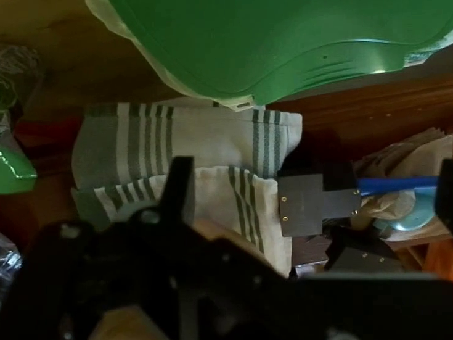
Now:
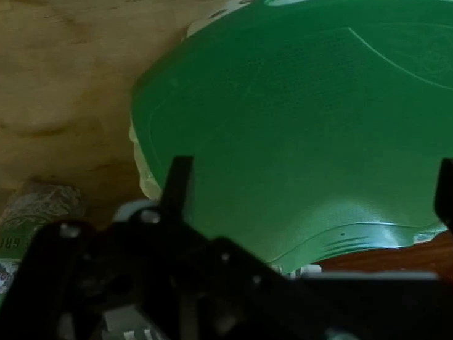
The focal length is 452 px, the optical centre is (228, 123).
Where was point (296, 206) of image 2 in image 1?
[272, 19]
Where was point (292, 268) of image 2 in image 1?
[267, 100]
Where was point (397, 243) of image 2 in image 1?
[386, 67]
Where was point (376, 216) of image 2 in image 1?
[364, 32]
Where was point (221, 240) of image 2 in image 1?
on the gripper
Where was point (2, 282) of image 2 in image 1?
out of view
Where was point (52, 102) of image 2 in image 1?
out of view
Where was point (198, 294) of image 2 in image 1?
on the gripper
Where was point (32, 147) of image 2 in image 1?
out of view
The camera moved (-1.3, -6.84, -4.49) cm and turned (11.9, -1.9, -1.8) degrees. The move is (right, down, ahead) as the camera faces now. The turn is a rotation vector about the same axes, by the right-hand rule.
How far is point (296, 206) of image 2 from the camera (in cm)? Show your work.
Same point in image 1: (272, 19)
Lens distortion: small
Corrected for the turn = (272, 19) rotated by (-11.9, 1.9, 1.8) degrees = (288, 116)
Disparity in y = 116 - 206 = -90 px
Pixels from centre = 116 - 123 = -7 px
Depth = (focal length * move down - pixels from centre * move ahead) / disparity = (452 * (-6.84) - (-7) * (-4.49)) / (-90) = (-3091.68 - 31.43) / (-90) = -3123.11 / (-90) = 34.7 cm
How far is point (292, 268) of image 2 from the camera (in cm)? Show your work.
Same point in image 1: (267, 100)
Lens distortion: small
Corrected for the turn = (267, 100) rotated by (-11.9, 1.9, 1.8) degrees = (282, 196)
Disparity in y = 196 - 268 = -72 px
Pixels from centre = 196 - 123 = 73 px
Depth = (focal length * move down - pixels from centre * move ahead) / disparity = (452 * (-6.84) - 73 * (-4.49)) / (-72) = (-3091.68 - (-327.77)) / (-72) = -2763.91 / (-72) = 38.4 cm
